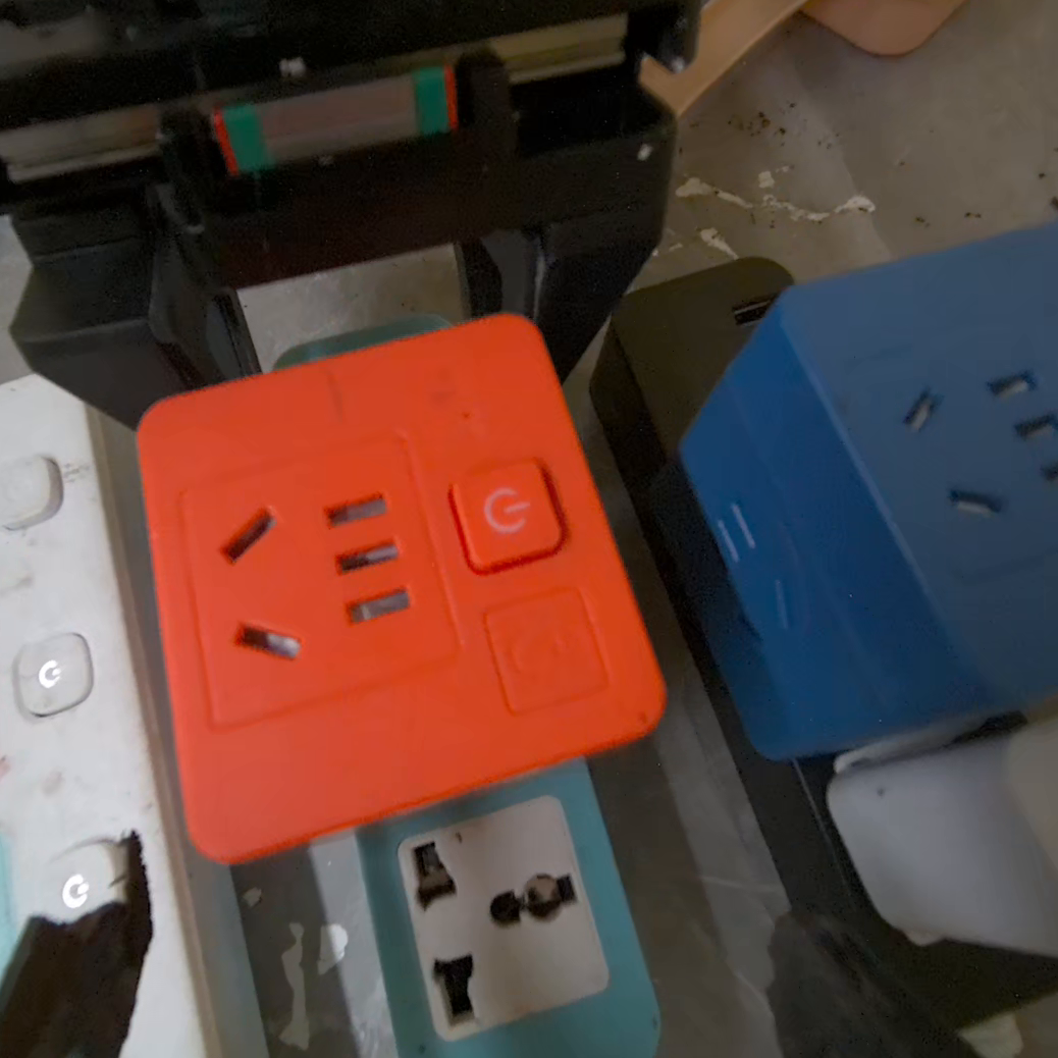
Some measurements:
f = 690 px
Turn the photo upside down with a half-turn. Is the orange cube adapter then to the right or left of the blue cube socket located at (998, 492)?
Answer:
right
With the origin at the orange cube adapter and x increasing to the left in the image, is the blue cube socket's x coordinate positive or negative?
Answer:
negative
Suppose a depth sensor's output is colored so far things are bright and near things are dark. Which of the orange cube adapter or the white power strip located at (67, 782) shows up brighter?
Answer:
the white power strip
If the white power strip were moved to exactly where the orange cube adapter is, would it look smaller in the photo?
Answer:
no
If one arm comes in from the left edge of the photo and another from the right, which arm is nearer to the white power strip, left or right?
Answer:
left
Zoomed in at the bottom of this image and scrolling up, which of the blue cube socket or the white power strip comes into view first?
Answer:
the white power strip
